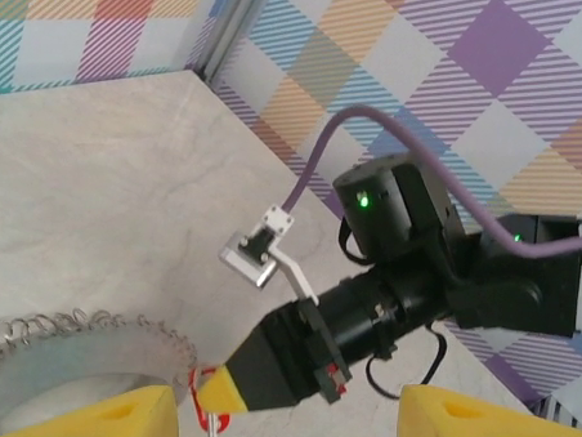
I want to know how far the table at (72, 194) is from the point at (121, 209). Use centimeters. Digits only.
5
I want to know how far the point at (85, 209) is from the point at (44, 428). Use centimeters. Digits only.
47
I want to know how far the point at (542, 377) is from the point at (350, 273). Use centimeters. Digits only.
33
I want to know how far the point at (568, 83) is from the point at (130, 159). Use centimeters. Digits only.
53
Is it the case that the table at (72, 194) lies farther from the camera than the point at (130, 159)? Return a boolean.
false
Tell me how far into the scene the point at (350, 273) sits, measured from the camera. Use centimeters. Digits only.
67
